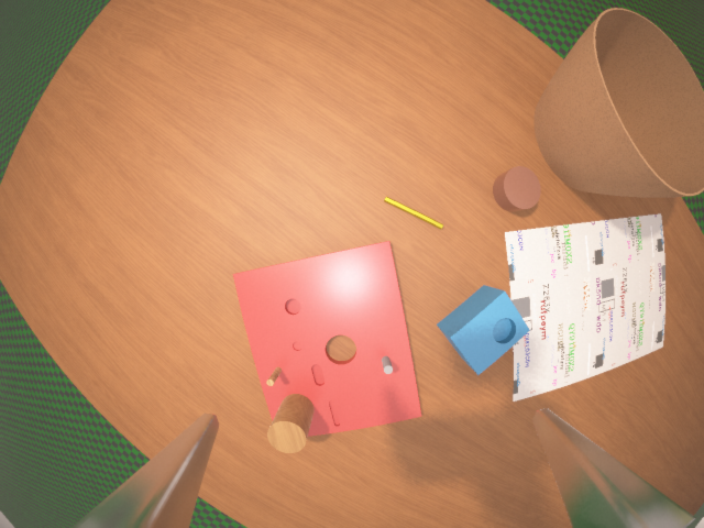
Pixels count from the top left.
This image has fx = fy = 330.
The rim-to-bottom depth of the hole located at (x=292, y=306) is 0.3 inches.
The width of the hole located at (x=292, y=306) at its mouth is 0.7 inches.
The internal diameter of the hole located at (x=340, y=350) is 1.3 inches.
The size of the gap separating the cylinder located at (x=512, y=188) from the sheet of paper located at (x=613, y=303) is 0.9 inches.
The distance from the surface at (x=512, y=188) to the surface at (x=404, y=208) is 4.7 inches.
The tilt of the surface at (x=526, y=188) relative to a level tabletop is 0°.
